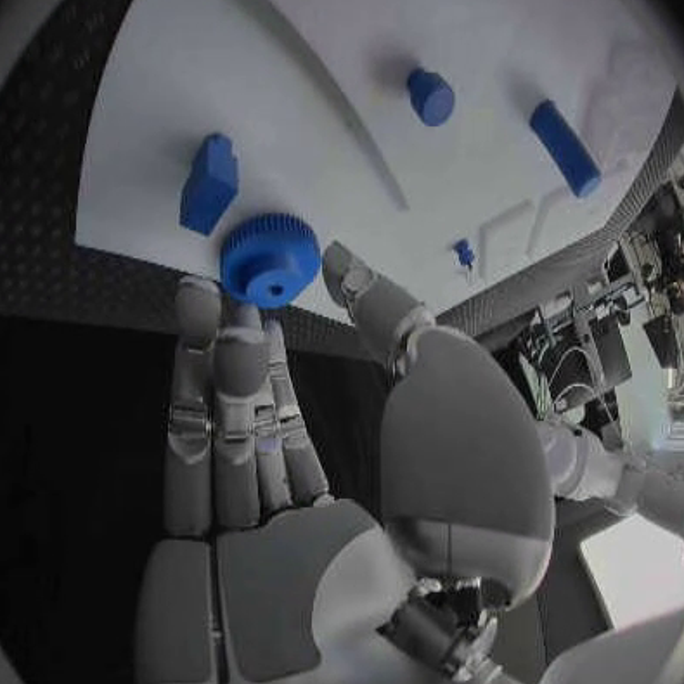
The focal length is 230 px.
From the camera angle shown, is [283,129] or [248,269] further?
[248,269]

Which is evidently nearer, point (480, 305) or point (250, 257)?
point (250, 257)

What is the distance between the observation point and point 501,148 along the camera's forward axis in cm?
9.5

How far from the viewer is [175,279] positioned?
127mm

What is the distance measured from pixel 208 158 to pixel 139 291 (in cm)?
11.2

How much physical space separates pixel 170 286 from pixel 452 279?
0.881 ft

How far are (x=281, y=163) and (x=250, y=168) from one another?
13 millimetres

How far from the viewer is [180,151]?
0.07 meters

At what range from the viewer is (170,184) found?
0.08m

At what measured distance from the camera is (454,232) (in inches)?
6.67

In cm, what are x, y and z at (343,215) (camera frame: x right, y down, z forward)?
(0.1, -5.8, 12.9)

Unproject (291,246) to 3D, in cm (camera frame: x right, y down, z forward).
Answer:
(-2.6, -4.0, 11.8)

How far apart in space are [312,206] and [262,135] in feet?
0.14

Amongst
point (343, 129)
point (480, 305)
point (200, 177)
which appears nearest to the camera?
point (200, 177)

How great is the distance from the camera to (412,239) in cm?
16.6

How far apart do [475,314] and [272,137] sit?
1.526 feet

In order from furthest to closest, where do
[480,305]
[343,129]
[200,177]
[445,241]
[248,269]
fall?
[480,305] → [445,241] → [248,269] → [343,129] → [200,177]

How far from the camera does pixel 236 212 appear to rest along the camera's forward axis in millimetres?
103

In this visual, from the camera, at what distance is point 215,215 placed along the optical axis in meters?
0.07

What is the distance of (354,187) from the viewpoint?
0.11m

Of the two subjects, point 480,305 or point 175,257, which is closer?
point 175,257

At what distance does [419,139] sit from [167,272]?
5.85 inches

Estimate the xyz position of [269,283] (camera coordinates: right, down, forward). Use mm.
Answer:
(-39, -26, 122)
